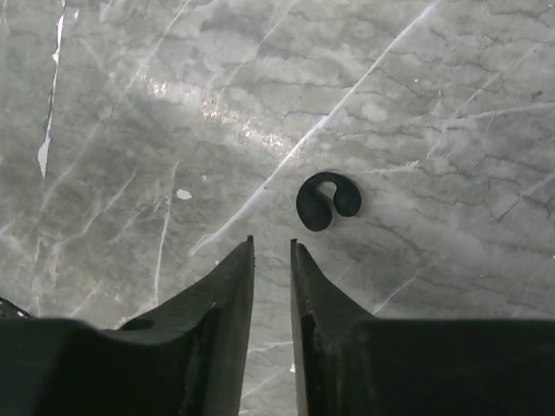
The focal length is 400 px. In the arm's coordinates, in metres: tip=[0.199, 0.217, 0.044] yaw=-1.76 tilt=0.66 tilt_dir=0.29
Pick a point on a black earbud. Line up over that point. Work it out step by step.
Black earbud: at (313, 206)
Where the gripper would land: (300, 220)
Error right in the image ≈ 0.007 m
Error up in the image ≈ 0.010 m
Image right, in the arm's axes = (cos(yaw), sin(yaw)) = (cos(-1.76), sin(-1.76)) = (-0.188, -0.982)
Image up, in the arm's axes = (-sin(yaw), cos(yaw)) = (0.982, -0.188)
Move = error right * image right + error up * image up = 0.007 * (-0.188, -0.982) + 0.010 * (0.982, -0.188) = (0.009, -0.009) m
Target = tip + move = (0.199, 0.217) + (0.009, -0.009) = (0.208, 0.208) m
Length of the move = sqrt(0.009^2 + (-0.009)^2) = 0.013 m
Lined up before moving (within 0.02 m)? 0.013 < 0.02, so yes
